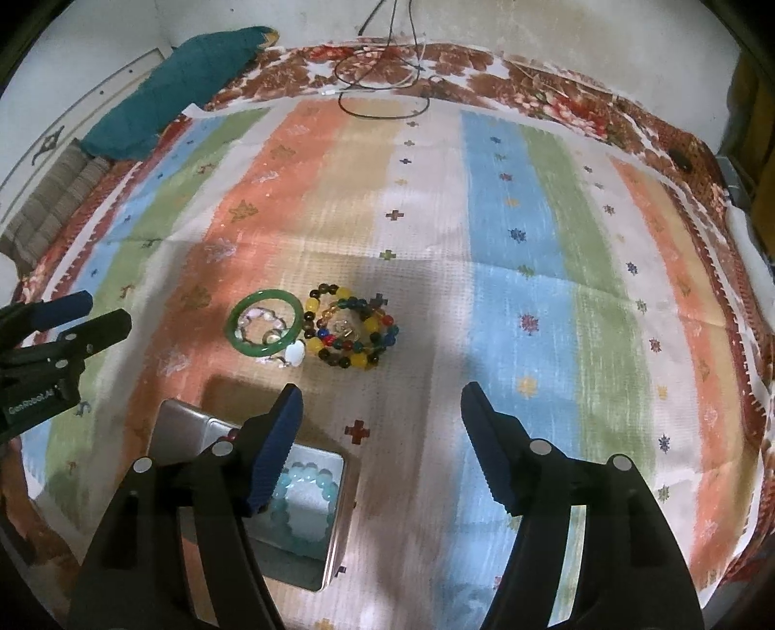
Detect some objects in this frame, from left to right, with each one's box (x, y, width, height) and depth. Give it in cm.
- green bangle: [224, 289, 79, 69], 24.5 cm
- multicolored bead bracelet: [302, 284, 97, 85], 24.8 cm

